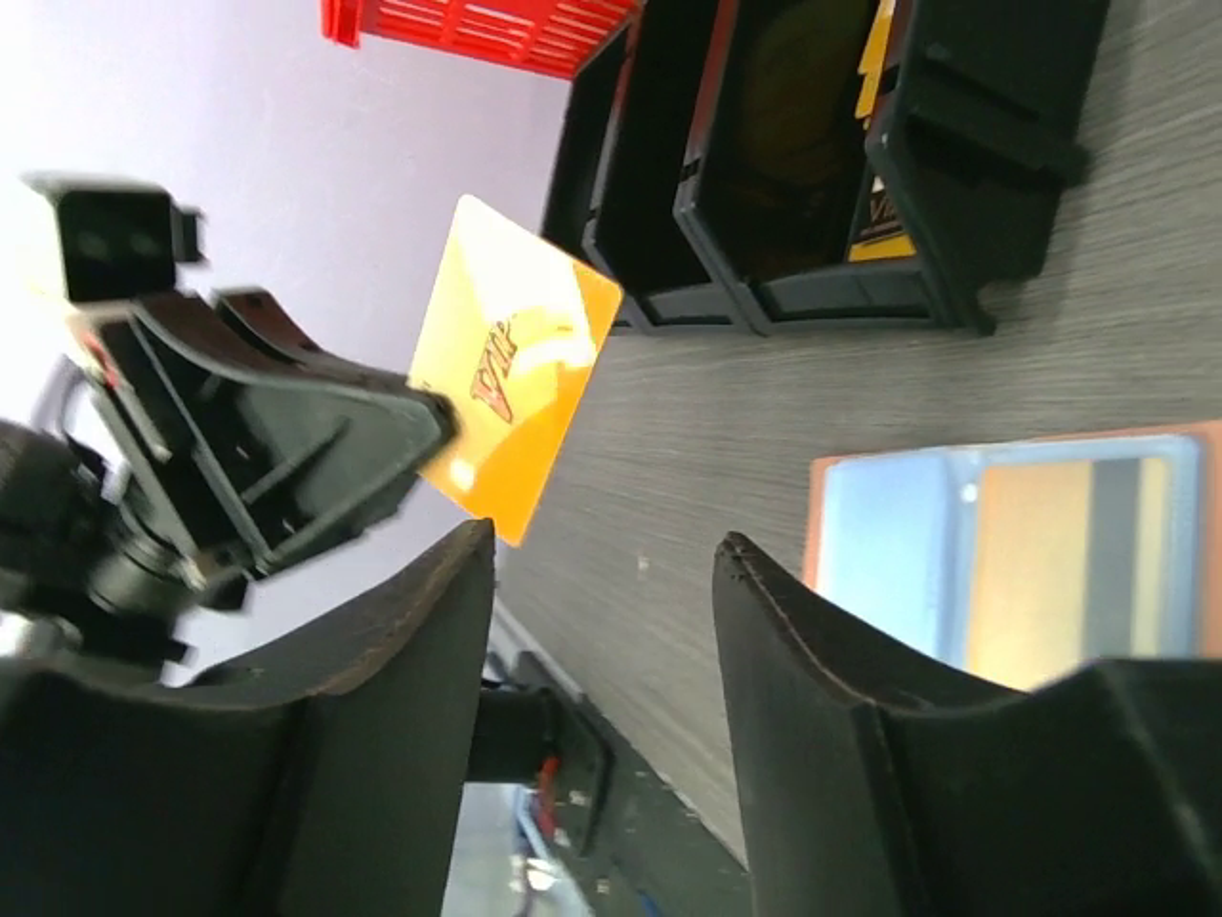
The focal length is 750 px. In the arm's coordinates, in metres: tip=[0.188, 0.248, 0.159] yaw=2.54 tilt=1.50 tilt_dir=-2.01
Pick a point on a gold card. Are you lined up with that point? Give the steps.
Gold card: pixel (520, 316)
Going straight down, the gripper lands at: (1069, 630)
Gap right in the picture ≈ -0.021 m
Gap up in the picture ≈ 0.071 m
Picture right, in the arm's axes = (cos(yaw), sin(yaw)) = (cos(2.54), sin(2.54)) = (-0.824, 0.566)
Picture up, in the arm's axes = (-sin(yaw), cos(yaw)) = (-0.566, -0.824)
Move = gap right * picture right + gap up * picture up = -0.021 * (-0.824, 0.566) + 0.071 * (-0.566, -0.824) = (-0.023, -0.070) m
Target = tip + move = (0.188, 0.248) + (-0.023, -0.070) = (0.165, 0.178) m
Distance to move = sqrt((-0.023)^2 + (-0.070)^2) = 0.074 m
Lined up (within 0.02 m)? 0.074 >= 0.02, so no
